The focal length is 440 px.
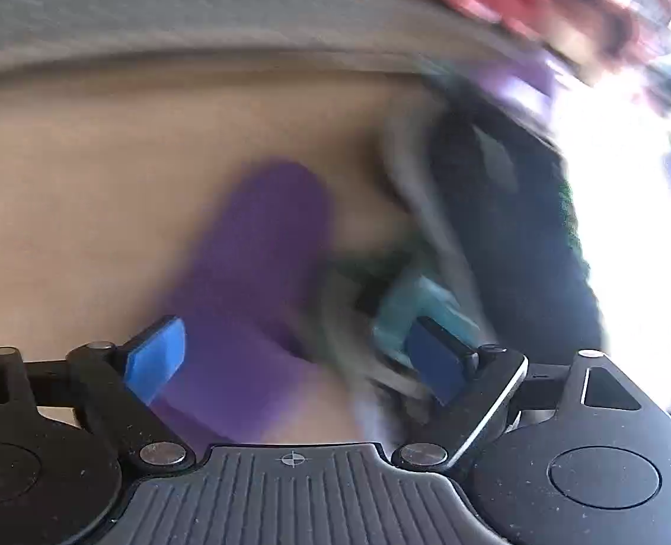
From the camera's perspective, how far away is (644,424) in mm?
64

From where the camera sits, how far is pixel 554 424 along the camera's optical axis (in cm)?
6.9

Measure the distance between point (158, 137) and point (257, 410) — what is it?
20.3 cm

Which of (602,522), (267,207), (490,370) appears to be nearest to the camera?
(602,522)

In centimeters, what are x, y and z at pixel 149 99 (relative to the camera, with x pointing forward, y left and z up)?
(26.4, 12.5, 11.5)

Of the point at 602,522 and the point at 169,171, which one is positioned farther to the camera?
the point at 169,171

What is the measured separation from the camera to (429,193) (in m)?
0.294

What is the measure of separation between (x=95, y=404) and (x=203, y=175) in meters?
0.239

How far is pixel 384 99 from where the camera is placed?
38.0 cm

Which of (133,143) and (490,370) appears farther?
(133,143)

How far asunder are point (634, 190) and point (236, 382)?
827 mm

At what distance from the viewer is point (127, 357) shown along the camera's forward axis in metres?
0.098

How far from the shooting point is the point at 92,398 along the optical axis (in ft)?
0.242

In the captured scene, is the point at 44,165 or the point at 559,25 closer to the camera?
the point at 44,165

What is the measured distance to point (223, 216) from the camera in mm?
296

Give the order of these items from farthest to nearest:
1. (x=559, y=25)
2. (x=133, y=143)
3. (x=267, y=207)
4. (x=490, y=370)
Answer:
(x=559, y=25)
(x=267, y=207)
(x=133, y=143)
(x=490, y=370)

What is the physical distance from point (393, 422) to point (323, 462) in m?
0.312

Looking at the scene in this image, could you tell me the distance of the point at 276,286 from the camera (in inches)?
12.53

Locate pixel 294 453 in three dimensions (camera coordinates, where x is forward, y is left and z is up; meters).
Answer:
(0.066, 0.006, -0.029)

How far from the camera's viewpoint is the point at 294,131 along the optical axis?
329 mm

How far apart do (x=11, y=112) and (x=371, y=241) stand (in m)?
0.290

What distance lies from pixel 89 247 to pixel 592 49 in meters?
0.648

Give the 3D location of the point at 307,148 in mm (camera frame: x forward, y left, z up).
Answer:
(336, 21, 96)
